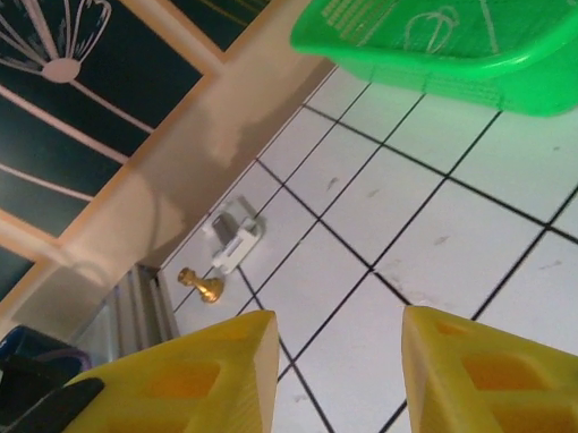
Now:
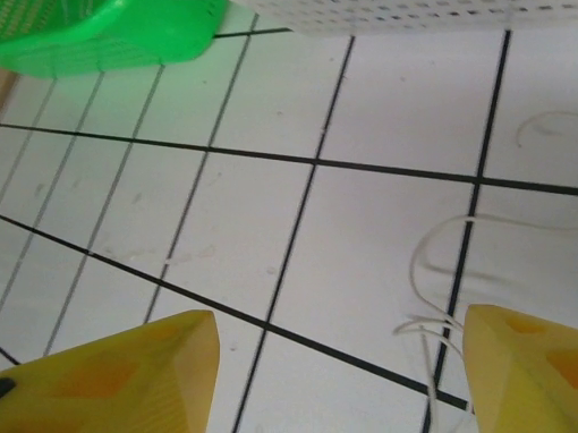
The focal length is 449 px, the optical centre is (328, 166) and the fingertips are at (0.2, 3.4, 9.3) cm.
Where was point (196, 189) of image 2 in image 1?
[521, 265]
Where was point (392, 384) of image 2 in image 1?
out of view
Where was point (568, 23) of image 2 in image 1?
out of view
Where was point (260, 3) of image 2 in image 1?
out of view
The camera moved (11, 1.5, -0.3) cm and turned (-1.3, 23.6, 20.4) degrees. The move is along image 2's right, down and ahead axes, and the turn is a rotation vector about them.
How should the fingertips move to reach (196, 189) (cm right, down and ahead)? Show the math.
In image 1: (521, 265)
Lens distortion: small
With the camera's turn undone = (521, 265) rotated by (1.3, -23.6, -20.4) degrees = (347, 210)
Disparity in x = 347 − 196 = 151 px
Pixels from centre = 347 − 328 = 19 px
Depth = (focal length × move right − pixels from centre × move ahead) ÷ disparity = (449 × 11 − 19 × (-0.3)) ÷ 151 = (4939 − (-5.7)) ÷ 151 = 4944.7 ÷ 151 = 32.7 cm
Right of the camera = (x − centre x) × depth ÷ focal length = (196 − 328) × 32.7 ÷ 449 = -9.6 cm
Down from the camera = (y − centre y) × depth ÷ focal length = (189 − 166) × 32.7 ÷ 449 = 1.7 cm
From the fingertips = (right, down, depth) − fingertips = (-9.6, 1.7, 32.7) − (0.2, 3.4, 9.3) = (-9.8, -1.7, 23.4) cm
If I closed now, would that point be between the fingertips? no
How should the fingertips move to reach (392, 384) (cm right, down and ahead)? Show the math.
In image 1: out of view, so can't triangulate
Estimated depth ≈ 20.7 cm
Right of the camera = (x − centre x) × depth ÷ focal length = (392 − 328) × 20.7 ÷ 449 = 3.0 cm
Down from the camera = (y − centre y) × depth ÷ focal length = (384 − 166) × 20.7 ÷ 449 = 10.1 cm
From the fingertips = (right, down, depth) − fingertips = (3.0, 10.1, 20.7) − (0.2, 3.4, 9.3) = (2.8, 6.7, 11.4) cm
If I closed now, would that point be between the fingertips? no
